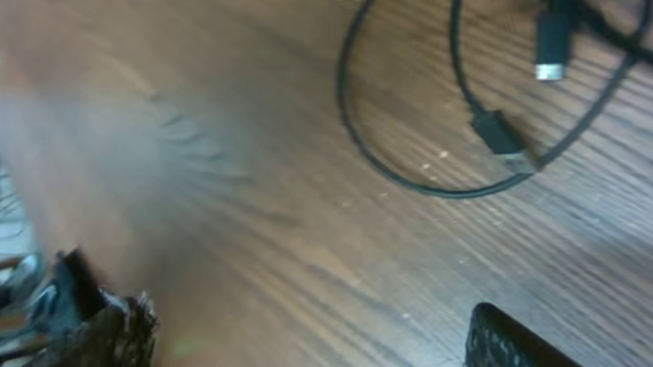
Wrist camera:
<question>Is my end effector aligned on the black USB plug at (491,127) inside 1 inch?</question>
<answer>No.</answer>
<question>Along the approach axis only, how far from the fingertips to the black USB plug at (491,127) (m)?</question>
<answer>0.101 metres.</answer>
